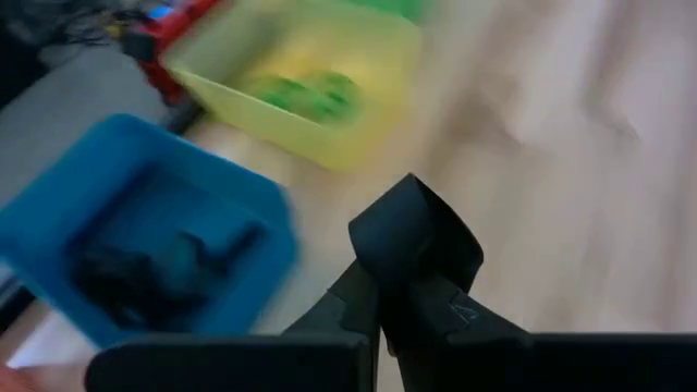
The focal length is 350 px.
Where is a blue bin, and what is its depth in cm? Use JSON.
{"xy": [136, 188], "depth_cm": 31.0}
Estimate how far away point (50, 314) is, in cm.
26.8
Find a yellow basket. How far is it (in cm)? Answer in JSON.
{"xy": [291, 38], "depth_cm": 37.1}
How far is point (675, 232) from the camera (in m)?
0.229
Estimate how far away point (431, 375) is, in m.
0.064
